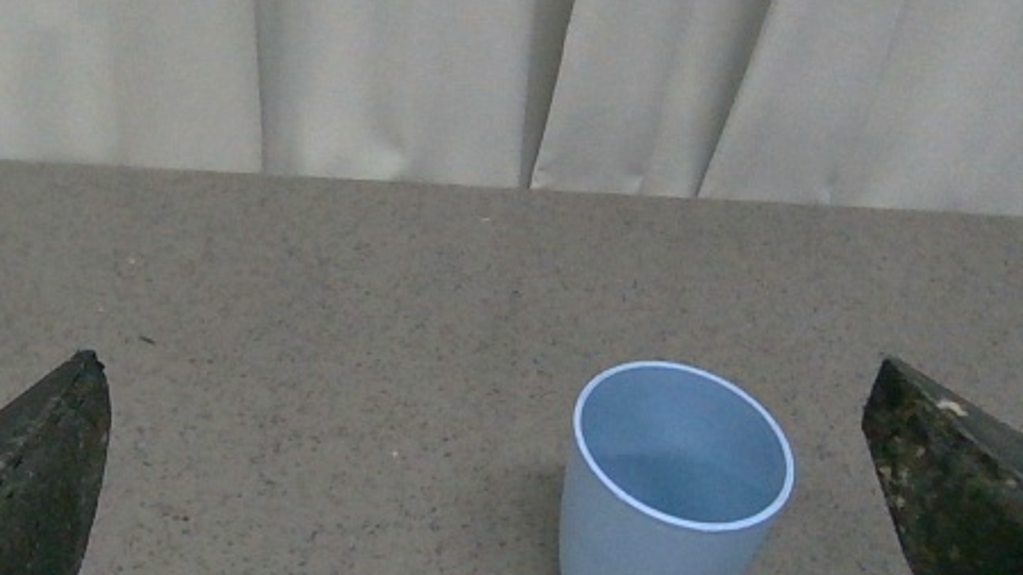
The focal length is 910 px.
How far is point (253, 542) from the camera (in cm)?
39.8
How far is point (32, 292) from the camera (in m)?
0.53
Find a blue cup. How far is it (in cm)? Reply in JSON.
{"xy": [678, 478], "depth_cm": 38.1}
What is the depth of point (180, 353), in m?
0.50
